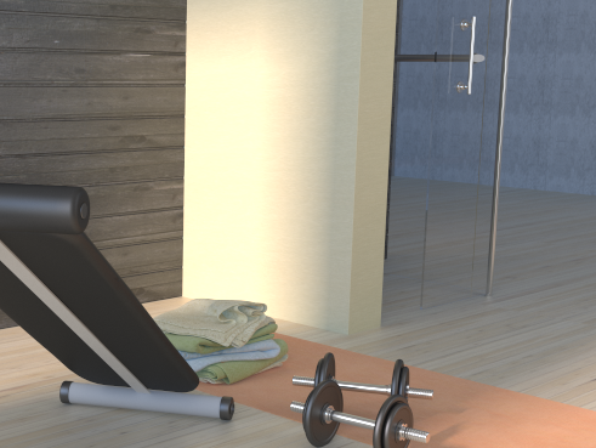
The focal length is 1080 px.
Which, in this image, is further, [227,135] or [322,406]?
[227,135]

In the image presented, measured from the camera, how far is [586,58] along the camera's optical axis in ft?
29.3

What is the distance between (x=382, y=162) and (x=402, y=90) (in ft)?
3.47

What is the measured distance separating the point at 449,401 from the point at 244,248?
1.32 m

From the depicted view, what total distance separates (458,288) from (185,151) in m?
1.27

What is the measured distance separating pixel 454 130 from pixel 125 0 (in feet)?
4.57

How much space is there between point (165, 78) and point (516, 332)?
168 cm

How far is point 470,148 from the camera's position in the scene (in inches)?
177

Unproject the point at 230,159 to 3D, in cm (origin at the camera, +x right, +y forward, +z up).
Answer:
(-27, 429, 26)

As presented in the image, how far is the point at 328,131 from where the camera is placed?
13.0 feet

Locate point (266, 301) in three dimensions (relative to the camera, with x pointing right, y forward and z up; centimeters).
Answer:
(-12, 423, -30)

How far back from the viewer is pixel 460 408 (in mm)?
3141

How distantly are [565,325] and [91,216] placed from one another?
1.87m

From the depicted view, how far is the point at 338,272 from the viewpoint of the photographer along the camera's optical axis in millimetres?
3981

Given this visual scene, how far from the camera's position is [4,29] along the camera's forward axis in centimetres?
372

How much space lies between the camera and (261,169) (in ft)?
13.7

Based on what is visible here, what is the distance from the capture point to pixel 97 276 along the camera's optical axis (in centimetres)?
207

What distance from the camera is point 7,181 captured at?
3796mm

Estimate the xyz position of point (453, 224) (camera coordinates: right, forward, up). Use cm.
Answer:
(62, 447, 0)

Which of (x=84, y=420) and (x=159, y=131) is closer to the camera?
(x=84, y=420)

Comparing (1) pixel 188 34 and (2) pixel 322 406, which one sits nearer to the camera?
(2) pixel 322 406

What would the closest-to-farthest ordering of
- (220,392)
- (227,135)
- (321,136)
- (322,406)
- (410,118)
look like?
(322,406)
(220,392)
(321,136)
(227,135)
(410,118)

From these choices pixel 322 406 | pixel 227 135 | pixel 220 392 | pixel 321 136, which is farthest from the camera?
pixel 227 135
